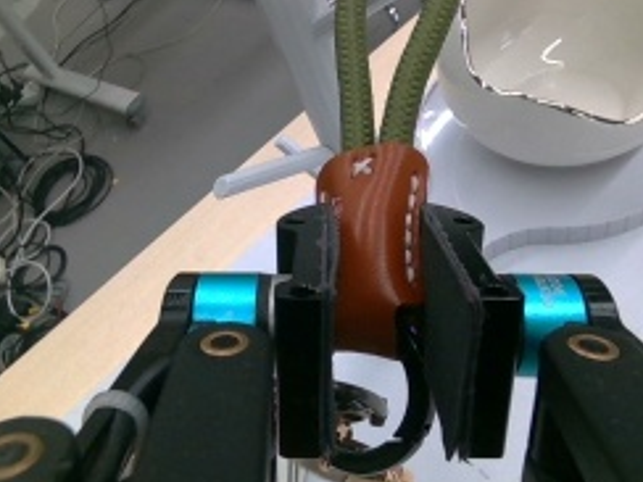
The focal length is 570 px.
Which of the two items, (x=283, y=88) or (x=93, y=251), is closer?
(x=93, y=251)

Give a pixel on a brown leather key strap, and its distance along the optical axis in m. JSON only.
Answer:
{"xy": [370, 238], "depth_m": 0.089}

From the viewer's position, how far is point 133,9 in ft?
6.212

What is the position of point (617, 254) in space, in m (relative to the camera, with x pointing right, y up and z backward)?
(0.159, -0.007, -0.306)

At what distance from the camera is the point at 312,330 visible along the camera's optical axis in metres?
0.074

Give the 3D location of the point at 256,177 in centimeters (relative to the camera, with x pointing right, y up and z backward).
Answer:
(-2.2, 2.1, -19.2)

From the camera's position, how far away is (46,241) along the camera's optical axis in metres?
1.387

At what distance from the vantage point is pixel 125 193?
1.411 meters

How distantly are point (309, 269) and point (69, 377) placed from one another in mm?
358

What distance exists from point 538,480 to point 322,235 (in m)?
0.044

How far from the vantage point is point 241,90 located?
4.919 feet

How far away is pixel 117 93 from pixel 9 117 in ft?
1.405

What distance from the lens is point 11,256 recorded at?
4.493 feet

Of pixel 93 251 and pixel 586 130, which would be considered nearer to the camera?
pixel 586 130

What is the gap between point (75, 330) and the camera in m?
0.405

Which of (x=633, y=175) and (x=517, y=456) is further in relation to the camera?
(x=633, y=175)

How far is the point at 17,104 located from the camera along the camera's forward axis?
1.732m

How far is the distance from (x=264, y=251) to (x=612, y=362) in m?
0.313
